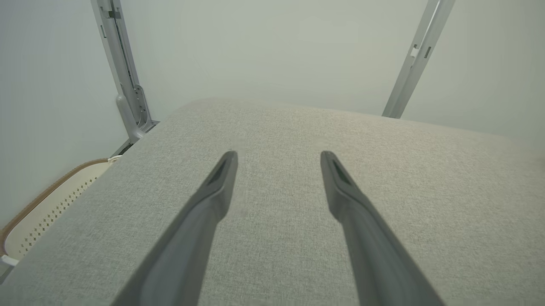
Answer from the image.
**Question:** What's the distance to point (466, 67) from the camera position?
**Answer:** roughly 64.9 centimeters

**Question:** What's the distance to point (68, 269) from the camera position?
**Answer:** roughly 17.9 centimeters

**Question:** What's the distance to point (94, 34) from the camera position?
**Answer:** roughly 56.3 centimeters

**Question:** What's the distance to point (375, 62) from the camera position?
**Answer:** roughly 67.5 centimeters

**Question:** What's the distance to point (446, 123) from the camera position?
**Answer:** roughly 76.2 centimeters

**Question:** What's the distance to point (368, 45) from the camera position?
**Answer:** roughly 64.5 centimeters

